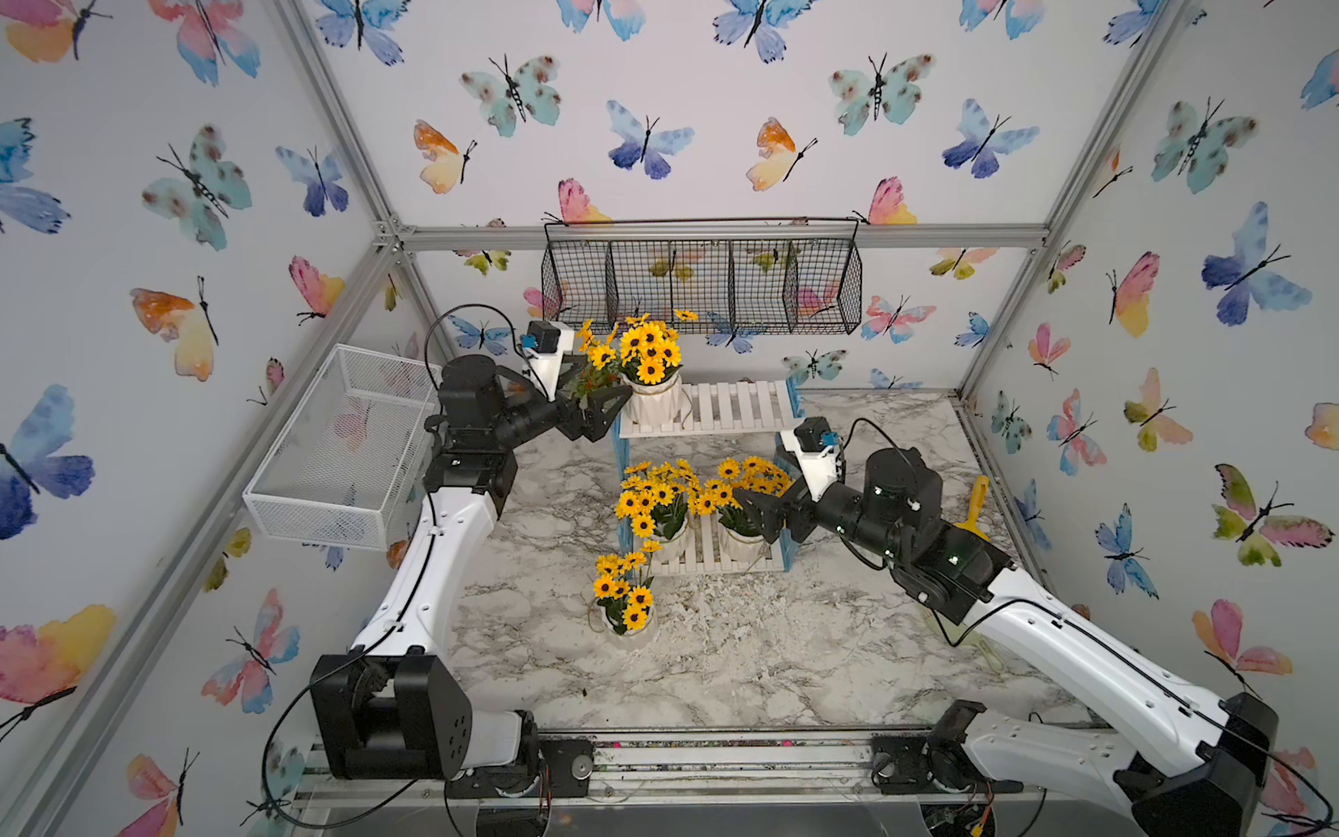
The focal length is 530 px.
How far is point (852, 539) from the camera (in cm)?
59.8
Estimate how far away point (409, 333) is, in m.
1.06
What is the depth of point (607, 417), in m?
0.69
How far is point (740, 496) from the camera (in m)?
0.64
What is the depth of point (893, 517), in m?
0.53
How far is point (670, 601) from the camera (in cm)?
91.6
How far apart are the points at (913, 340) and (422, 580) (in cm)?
107.0
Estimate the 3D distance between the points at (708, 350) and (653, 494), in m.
0.47
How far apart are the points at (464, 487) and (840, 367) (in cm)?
92.4
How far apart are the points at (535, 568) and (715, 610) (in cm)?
33.4
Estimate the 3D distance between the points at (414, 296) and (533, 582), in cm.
60.1
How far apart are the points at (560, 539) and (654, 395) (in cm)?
39.8
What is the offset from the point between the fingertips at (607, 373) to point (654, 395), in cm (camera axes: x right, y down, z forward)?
6.3, 2.9, 2.3
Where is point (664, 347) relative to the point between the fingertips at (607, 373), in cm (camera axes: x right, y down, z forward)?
8.0, -3.0, -3.8
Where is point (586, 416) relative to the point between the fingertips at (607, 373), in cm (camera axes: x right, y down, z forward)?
-1.4, 6.4, -7.5
